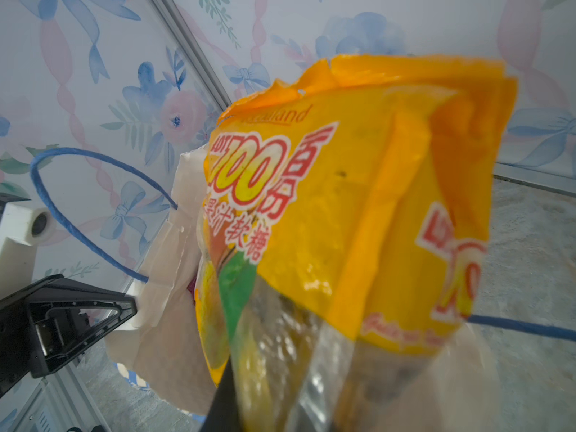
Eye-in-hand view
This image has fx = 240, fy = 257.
<question>At what distance from the camera does the surface at (28, 100) appear? Give it in cm.</question>
<answer>Roughly 36.8 cm</answer>
<question>At what distance from the camera does the surface at (513, 378) appear? Give it in cm.</question>
<answer>Roughly 32.9 cm</answer>
<question>At what distance from the camera does the surface at (3, 84) appear? Give it in cm.</question>
<answer>Roughly 34.0 cm</answer>
